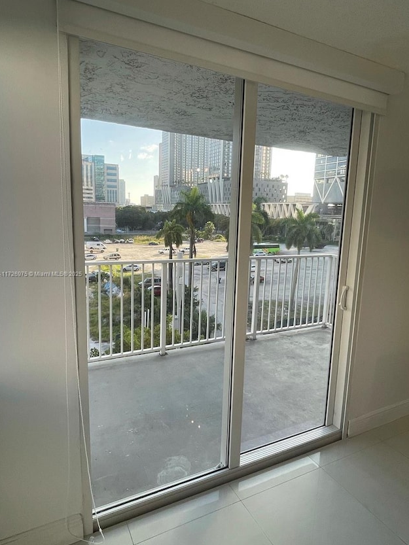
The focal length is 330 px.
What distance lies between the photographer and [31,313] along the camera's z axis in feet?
4.00

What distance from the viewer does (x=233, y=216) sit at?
162cm

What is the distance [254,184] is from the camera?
1.65 metres

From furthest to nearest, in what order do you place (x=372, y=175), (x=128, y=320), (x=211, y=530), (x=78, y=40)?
(x=128, y=320) > (x=372, y=175) > (x=211, y=530) > (x=78, y=40)

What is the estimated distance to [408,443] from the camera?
6.93 ft

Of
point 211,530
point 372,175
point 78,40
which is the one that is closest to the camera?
point 78,40

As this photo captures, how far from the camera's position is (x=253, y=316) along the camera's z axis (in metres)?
2.07

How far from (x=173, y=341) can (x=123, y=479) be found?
982mm

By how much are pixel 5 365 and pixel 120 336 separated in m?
1.44

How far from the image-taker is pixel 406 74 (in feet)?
6.04

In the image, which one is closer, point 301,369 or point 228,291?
point 228,291

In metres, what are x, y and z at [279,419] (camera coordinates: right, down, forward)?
(0.51, 1.00, 2.23)

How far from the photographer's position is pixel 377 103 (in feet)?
5.86

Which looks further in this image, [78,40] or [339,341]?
[339,341]

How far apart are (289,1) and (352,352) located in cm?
185

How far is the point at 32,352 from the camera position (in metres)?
1.24

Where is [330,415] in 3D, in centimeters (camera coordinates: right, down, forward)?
(83, 95, 217)

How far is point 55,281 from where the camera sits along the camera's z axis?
124 cm

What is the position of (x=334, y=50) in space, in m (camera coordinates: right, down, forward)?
(0.62, -1.05, 1.56)

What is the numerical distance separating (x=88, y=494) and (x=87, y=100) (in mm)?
1713

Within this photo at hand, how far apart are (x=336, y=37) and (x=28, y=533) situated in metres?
2.50

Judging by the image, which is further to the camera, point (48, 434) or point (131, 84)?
point (131, 84)

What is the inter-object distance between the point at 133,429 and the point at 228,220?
4.72ft
